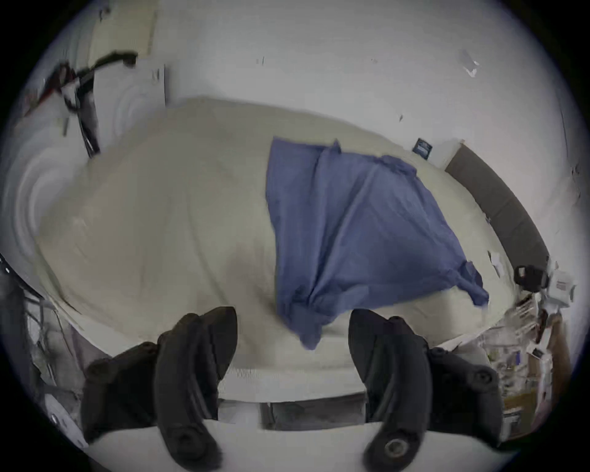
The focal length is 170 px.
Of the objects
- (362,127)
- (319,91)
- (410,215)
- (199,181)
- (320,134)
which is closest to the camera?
(199,181)

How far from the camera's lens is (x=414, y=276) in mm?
281

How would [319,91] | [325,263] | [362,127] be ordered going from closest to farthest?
1. [325,263]
2. [319,91]
3. [362,127]

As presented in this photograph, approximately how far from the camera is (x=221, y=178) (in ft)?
1.032

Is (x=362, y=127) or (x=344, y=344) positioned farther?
(x=362, y=127)

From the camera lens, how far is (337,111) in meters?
0.898

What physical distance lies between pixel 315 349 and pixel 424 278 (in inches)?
10.17

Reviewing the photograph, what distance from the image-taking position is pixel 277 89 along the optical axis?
804mm

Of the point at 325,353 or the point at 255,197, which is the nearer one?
the point at 325,353

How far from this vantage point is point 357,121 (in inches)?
36.96

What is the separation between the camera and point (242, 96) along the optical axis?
2.707 feet

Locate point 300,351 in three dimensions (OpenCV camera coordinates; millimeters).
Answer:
(7, 139, 181)

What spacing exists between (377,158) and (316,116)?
1.696ft

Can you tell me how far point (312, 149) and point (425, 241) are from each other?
38.5 centimetres

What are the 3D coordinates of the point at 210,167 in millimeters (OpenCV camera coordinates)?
(-181, -147, 326)

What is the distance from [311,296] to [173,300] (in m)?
0.182

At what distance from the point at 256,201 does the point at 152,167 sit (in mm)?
287

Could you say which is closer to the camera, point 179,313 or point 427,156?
point 179,313

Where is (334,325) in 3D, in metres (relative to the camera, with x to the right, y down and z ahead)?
(0.052, 0.118, 0.208)

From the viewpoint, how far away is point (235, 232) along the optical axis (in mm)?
254

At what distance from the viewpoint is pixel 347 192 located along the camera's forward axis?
1.204 ft

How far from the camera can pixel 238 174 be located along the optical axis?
0.329 metres

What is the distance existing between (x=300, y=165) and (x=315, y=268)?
0.849 feet
